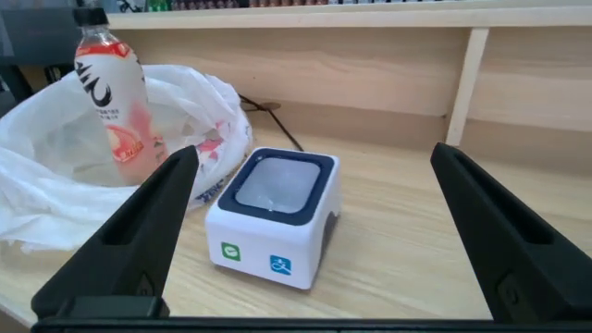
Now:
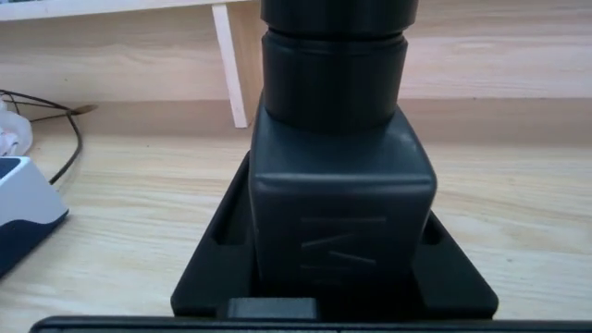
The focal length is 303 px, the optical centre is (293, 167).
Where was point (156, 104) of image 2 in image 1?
[340, 109]
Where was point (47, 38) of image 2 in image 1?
[251, 40]
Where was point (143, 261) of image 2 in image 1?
[449, 269]
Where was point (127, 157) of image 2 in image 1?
[351, 161]
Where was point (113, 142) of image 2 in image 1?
[324, 144]
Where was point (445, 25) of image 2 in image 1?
out of view
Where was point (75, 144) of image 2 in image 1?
[289, 141]
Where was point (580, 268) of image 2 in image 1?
out of view
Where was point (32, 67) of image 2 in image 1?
[227, 64]
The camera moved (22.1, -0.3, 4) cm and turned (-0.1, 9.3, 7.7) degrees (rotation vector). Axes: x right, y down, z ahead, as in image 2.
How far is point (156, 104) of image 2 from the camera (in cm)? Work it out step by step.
Match in image 1: (340, 109)
Lens distortion: small
Corrected for the turn = (340, 109) rotated by (0.1, -9.3, -7.7) degrees = (282, 107)
Parallax in x = 282 − 156 = 126 px
Pixels from centre = 282 − 293 = -11 px
Depth = (focal length × move right − pixels from centre × move ahead) ÷ parallax = (303 × 22.1 − (-11) × 4) ÷ 126 = (6696.3 − (-44)) ÷ 126 = 6740.3 ÷ 126 = 53.5 cm
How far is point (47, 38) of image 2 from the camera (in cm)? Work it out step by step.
Match in image 1: (251, 40)
Lens distortion: small
Corrected for the turn = (251, 40) rotated by (0.1, -9.3, -7.7) degrees = (182, 45)
Parallax in x = 182 − 47 = 135 px
Pixels from centre = 182 − 293 = -111 px
Depth = (focal length × move right − pixels from centre × move ahead) ÷ parallax = (303 × 22.1 − (-111) × 4) ÷ 135 = (6696.3 − (-444)) ÷ 135 = 7140.3 ÷ 135 = 52.9 cm
